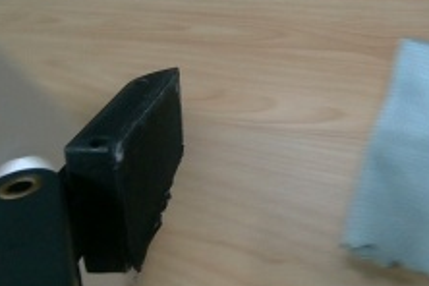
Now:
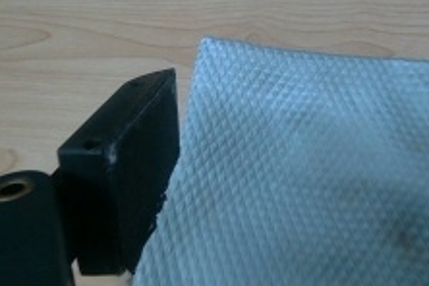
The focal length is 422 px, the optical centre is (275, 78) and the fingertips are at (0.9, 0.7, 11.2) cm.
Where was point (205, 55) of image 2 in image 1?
[406, 47]
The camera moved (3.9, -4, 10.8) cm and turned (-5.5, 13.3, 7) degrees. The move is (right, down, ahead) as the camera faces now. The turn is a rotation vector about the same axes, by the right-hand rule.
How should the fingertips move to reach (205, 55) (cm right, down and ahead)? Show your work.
Same point in image 1: (406, 47)
Lens distortion: small
Without the rotation = (406, 47) rotated by (5.5, -13.3, -7) degrees = (298, -2)
Disparity in x = 298 - 205 = 93 px
Pixels from centre = 298 - 275 = 23 px
Depth = (focal length * move right - pixels from centre * move ahead) / disparity = (422 * 3.9 - 23 * 10.8) / 93 = (1645.8 - 248.4) / 93 = 1397.4 / 93 = 15.0 cm
Right of the camera = (x - centre x) * depth / focal length = (205 - 275) * 15.0 / 422 = -2.5 cm
Down from the camera = (y - centre y) * depth / focal length = (55 - 78) * 15.0 / 422 = -0.8 cm
From the fingertips = (right, down, depth) - fingertips = (-2.5, -0.8, 15.0) - (0.9, 0.7, 11.2) = (-3.4, -1.5, 3.8) cm
Is that point where the fingertips would close? no
